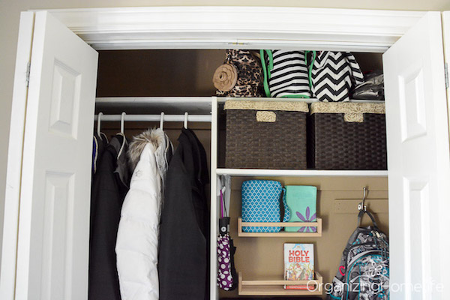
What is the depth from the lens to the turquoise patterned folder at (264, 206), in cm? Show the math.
Edges: (261, 179), (261, 232)
Real span across the view ≈ 28.7 cm
Span in the image = 232 − 179 = 53 px
Focal length ≈ 360 px
Distance = focal length × real span ÷ span in the image = 360 × 28.7 ÷ 53 = 194.9 cm
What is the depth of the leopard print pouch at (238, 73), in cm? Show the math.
Edges: (212, 75), (263, 75)
Real span across the view ≈ 25.3 cm
Span in the image = 263 − 212 = 51 px
Distance = focal length × real span ÷ span in the image = 360 × 25.3 ÷ 51 = 178.6 cm
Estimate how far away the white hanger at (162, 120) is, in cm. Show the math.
Edges: (162, 111), (161, 129)
Real span across the view ≈ 8.6 cm
Span in the image = √((162 − 161)² + (129 − 111)²) = 18 px
Distance = focal length × real span ÷ span in the image = 360 × 8.6 ÷ 18 = 172.0 cm
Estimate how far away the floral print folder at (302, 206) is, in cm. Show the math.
Edges: (300, 185), (300, 232)
Real span across the view ≈ 26.0 cm
Span in the image = 232 − 185 = 47 px
Distance = focal length × real span ÷ span in the image = 360 × 26.0 ÷ 47 = 199.1 cm
